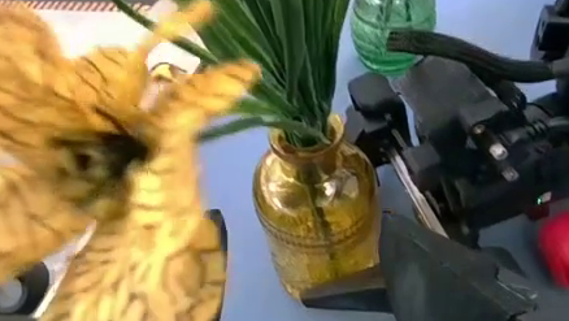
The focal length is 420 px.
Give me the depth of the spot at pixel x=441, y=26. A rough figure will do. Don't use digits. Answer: Seventeen inches.
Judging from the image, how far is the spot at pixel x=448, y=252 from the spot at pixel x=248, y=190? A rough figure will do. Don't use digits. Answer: Ten inches.
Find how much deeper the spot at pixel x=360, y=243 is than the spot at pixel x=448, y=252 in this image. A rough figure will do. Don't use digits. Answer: Five inches.
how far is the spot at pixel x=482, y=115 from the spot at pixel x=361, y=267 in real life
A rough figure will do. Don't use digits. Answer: Four inches.
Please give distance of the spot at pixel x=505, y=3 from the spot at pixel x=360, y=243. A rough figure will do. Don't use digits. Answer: Fourteen inches.
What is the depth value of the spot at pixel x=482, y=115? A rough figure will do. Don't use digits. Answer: Seven inches.
